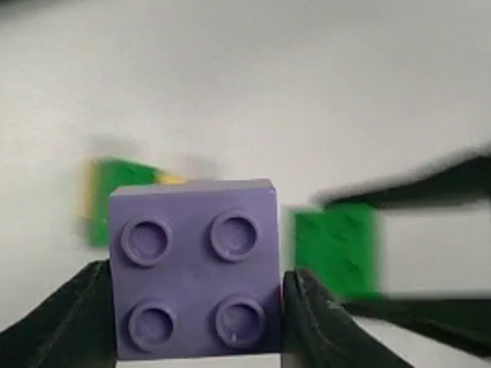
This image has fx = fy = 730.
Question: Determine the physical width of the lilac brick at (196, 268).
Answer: Best guess: 3.3 centimeters.

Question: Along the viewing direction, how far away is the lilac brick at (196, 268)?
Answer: Approximately 14.2 centimeters.

